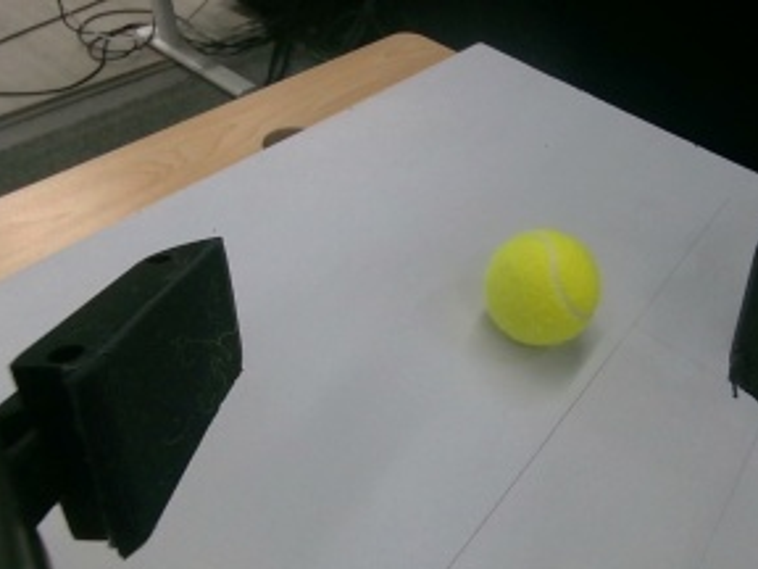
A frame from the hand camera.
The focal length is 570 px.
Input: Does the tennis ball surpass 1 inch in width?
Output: Yes
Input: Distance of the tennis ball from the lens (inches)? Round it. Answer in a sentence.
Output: It's about 12 inches away.
